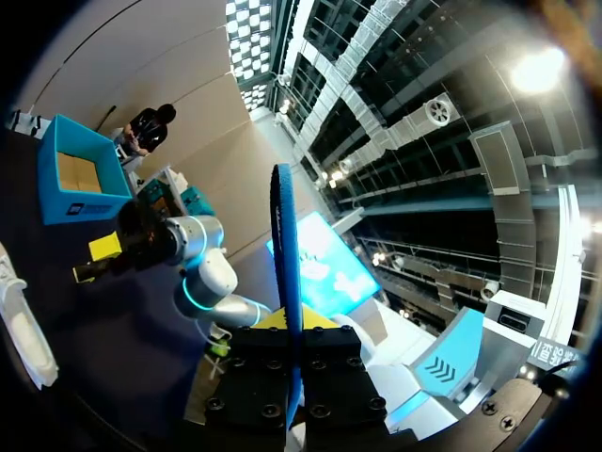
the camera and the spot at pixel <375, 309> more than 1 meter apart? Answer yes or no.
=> yes
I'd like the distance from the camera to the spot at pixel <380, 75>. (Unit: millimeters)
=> 3539
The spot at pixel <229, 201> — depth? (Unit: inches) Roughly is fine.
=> 88
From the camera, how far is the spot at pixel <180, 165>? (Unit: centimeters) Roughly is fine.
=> 219
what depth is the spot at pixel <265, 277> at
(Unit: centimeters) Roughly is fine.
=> 214
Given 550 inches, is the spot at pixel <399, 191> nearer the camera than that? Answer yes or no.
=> yes
